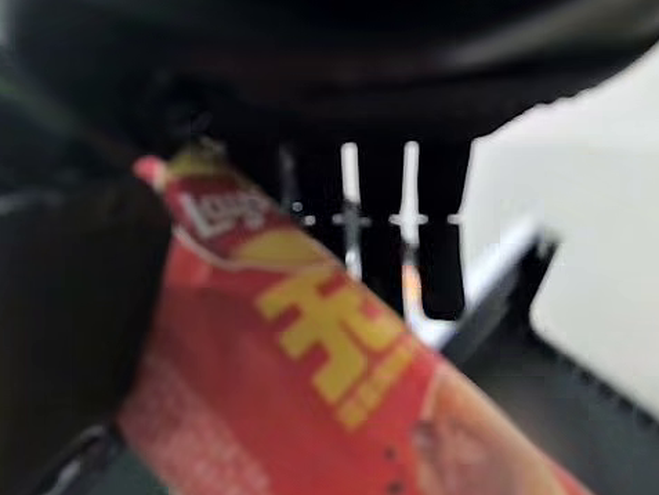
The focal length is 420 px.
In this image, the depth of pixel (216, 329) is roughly 0.079 meters.
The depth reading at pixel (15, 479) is 0.070 meters.
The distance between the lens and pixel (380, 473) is 0.076 meters.
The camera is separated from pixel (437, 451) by 0.079 meters.
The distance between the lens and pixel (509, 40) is 0.054 meters.
